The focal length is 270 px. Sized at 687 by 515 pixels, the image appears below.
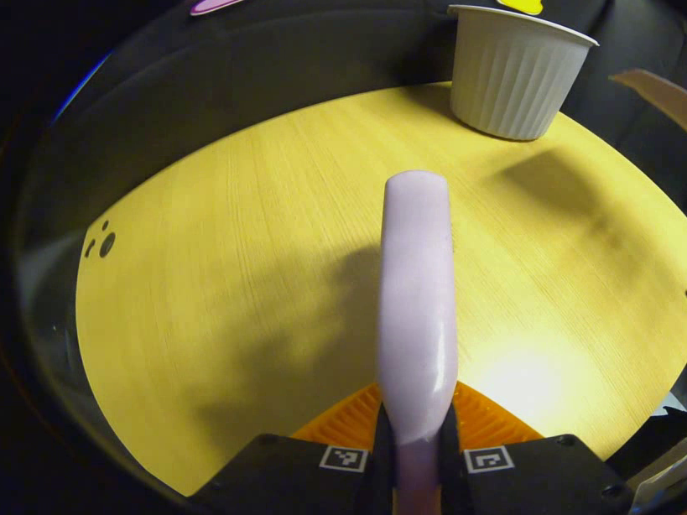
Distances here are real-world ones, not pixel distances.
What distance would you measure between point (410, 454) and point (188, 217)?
354mm

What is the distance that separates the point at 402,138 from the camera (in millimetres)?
327

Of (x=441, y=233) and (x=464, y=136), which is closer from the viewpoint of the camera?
(x=441, y=233)

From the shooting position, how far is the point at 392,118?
358 mm

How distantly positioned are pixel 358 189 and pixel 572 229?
0.256 m

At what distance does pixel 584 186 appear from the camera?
0.823 feet

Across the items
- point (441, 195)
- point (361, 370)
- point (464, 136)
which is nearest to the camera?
point (441, 195)

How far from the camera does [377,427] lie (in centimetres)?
8.8

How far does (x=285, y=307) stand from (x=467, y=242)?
0.601ft

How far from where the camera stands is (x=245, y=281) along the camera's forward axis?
251 mm

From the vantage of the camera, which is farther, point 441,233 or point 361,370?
point 361,370

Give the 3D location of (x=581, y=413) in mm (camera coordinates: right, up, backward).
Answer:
(204, -169, -130)

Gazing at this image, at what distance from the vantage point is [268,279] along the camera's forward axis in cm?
24.8

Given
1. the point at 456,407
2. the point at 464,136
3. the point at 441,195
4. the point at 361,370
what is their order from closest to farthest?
the point at 456,407, the point at 441,195, the point at 361,370, the point at 464,136

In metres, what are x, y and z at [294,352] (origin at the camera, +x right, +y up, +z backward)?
(-0.045, -0.089, -0.212)

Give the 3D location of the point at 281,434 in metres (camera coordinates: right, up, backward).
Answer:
(-0.065, -0.165, -0.176)

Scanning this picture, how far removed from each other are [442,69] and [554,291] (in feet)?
1.692

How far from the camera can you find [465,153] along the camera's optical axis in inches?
11.87

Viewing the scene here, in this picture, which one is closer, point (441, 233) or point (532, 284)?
point (441, 233)

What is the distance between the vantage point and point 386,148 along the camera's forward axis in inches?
12.58

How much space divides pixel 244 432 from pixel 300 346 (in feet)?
0.364

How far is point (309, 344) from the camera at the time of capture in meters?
0.214

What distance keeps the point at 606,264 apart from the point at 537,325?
14.1cm
